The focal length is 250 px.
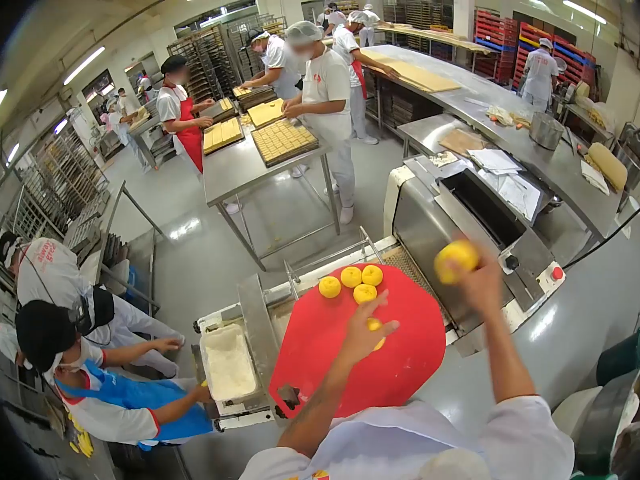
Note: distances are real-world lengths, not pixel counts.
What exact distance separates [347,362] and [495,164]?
4.056 feet

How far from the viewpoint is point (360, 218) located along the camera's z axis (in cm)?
215.2

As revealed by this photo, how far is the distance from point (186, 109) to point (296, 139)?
1069mm

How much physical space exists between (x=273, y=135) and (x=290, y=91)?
0.793 m

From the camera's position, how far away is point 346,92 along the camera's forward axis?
3.898ft

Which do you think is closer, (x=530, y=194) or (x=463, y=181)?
(x=463, y=181)

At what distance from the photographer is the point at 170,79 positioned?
135.3cm

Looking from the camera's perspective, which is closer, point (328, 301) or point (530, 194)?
point (328, 301)

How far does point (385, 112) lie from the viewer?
2.131m

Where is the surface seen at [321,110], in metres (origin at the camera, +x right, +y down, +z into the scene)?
(0.001, -0.761, 1.301)

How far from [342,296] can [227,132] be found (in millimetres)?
1442

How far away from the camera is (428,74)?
1.584 metres

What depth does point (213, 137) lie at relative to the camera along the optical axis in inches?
57.99

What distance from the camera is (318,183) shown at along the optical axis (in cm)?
199.9

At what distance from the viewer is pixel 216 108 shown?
1.598 m

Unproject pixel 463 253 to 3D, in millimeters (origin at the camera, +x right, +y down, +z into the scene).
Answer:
(235, 24, 355)

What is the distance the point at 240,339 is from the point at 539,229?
7.327ft

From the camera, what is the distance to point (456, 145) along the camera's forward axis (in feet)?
3.841

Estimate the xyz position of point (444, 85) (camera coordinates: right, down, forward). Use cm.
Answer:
(94.2, -120.0, 144.0)

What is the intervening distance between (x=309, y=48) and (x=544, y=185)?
5.086 feet
